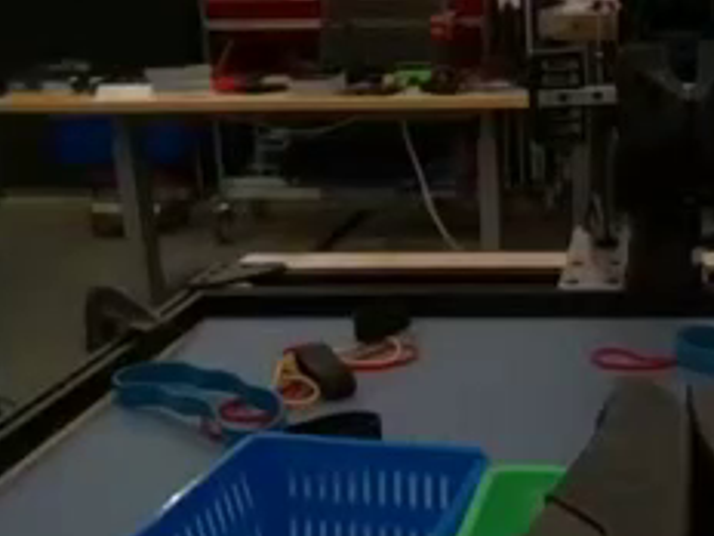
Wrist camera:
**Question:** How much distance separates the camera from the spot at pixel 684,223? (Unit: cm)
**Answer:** 71.9 centimeters

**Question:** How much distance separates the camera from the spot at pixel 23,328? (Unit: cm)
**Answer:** 348.8 centimeters

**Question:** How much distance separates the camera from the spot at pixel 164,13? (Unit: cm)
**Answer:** 392.2 centimeters

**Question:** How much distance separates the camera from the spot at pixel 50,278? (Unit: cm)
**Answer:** 398.3 centimeters

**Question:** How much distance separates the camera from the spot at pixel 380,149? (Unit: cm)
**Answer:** 343.3 centimeters

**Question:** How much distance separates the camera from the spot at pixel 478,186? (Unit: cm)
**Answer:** 318.9 centimeters

